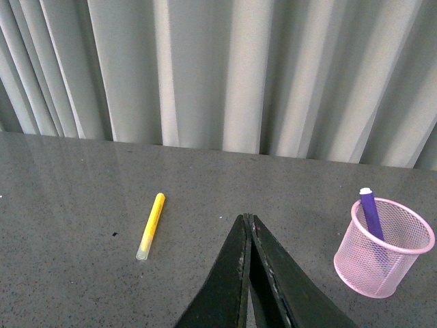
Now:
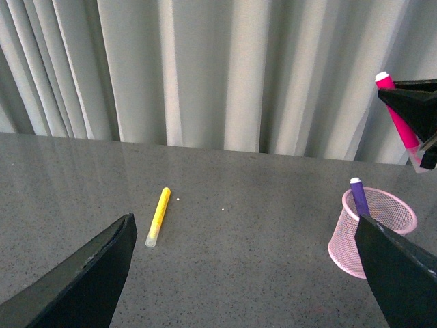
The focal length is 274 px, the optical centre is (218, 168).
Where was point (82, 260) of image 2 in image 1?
on the gripper
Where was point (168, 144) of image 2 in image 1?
[164, 144]
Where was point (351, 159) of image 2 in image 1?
[357, 162]
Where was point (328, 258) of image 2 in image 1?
[333, 274]
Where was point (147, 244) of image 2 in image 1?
[138, 257]
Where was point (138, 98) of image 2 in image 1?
[131, 96]
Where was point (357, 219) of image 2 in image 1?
[368, 235]
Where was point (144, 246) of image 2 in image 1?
[135, 259]
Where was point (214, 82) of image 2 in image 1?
[213, 79]
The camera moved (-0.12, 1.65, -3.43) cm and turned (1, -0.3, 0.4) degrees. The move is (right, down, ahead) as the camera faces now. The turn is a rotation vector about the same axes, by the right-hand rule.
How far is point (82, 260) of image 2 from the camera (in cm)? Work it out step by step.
Match in image 1: it moves with the camera, so can't triangulate
Depth ≈ 7.3 cm
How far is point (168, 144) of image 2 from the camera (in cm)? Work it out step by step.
Match in image 1: (164, 144)
Lens distortion: small
With the camera's turn undone = (164, 144) rotated by (-1, 0.3, -0.4) degrees = (165, 149)
Disparity in y = 149 − 144 = 5 px, too small to triangulate
Depth ≈ 69.9 cm
